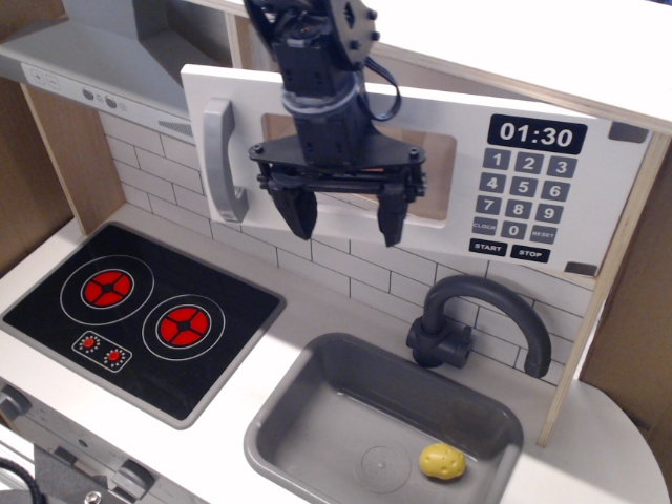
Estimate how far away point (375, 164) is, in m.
0.349
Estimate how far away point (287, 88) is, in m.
0.320
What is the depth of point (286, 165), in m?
0.377
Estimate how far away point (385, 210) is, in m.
0.367
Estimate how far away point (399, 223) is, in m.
0.373
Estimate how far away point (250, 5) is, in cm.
28.8
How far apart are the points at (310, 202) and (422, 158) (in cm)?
9.2
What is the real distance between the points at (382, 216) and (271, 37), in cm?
12.2
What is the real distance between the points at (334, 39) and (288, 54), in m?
0.023
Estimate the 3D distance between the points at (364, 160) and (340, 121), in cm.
3.4
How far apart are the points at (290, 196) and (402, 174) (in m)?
0.069
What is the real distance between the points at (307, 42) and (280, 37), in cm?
1.5
